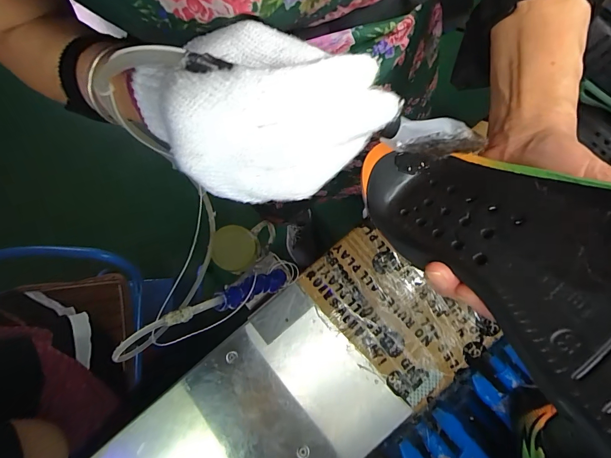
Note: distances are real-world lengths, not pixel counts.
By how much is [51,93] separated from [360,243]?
39.1 centimetres

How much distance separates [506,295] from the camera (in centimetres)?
17.5

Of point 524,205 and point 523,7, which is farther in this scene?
point 523,7

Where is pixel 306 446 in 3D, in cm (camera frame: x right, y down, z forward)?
(0.2, 29.3, 47.0)

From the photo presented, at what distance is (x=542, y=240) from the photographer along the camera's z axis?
18.1 cm

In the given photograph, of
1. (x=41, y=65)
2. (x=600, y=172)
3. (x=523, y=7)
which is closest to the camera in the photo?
(x=600, y=172)

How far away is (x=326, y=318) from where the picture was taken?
1.637 feet

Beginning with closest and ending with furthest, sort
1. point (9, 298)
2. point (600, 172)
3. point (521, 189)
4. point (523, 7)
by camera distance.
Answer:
point (600, 172), point (521, 189), point (523, 7), point (9, 298)

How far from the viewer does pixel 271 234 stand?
0.618m

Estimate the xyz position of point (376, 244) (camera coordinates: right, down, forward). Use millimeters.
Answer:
(104, 23, 513)

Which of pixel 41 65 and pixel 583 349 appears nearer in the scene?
pixel 583 349

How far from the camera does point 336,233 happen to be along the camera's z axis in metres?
1.235

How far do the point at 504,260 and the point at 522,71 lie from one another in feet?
0.443

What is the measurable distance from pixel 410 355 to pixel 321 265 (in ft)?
0.570

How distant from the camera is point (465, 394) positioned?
67.6 cm

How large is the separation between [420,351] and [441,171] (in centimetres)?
32.1

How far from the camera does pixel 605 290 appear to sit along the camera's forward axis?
0.504 feet

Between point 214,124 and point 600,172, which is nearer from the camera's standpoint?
point 214,124

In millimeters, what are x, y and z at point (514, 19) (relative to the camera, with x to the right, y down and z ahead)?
(146, -146, 244)

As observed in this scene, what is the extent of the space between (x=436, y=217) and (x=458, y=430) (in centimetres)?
41.0

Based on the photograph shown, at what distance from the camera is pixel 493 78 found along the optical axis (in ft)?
0.845

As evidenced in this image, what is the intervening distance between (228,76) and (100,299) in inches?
31.25

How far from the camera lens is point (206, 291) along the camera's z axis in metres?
1.177
